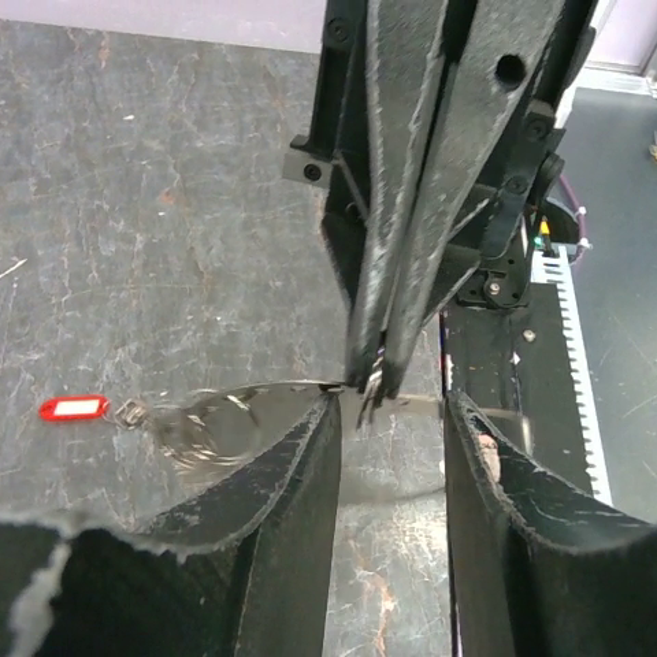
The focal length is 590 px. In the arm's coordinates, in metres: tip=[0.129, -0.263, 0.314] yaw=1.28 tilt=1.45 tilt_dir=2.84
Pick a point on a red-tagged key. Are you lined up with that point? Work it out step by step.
Red-tagged key: pixel (73, 407)
Where the gripper would land if lowered vertically: (390, 403)
Offset right in the picture: about -0.219 m
Offset up in the picture: about 0.130 m
Picture right, in the arm's axes = (cos(yaw), sin(yaw)) = (cos(1.28), sin(1.28)) = (0.287, 0.958)
Picture up, in the arm's axes = (-sin(yaw), cos(yaw)) = (-0.958, 0.287)
Move = offset right * picture right + offset up * picture up = -0.219 * (0.287, 0.958) + 0.130 * (-0.958, 0.287) = (-0.187, -0.172) m
Goal = tip + move = (0.129, -0.263) + (-0.187, -0.172) = (-0.058, -0.435) m
Distance to move = sqrt((-0.187)^2 + (-0.172)^2) = 0.254 m
Lined up (within 0.02 m)? 0.254 >= 0.02, so no
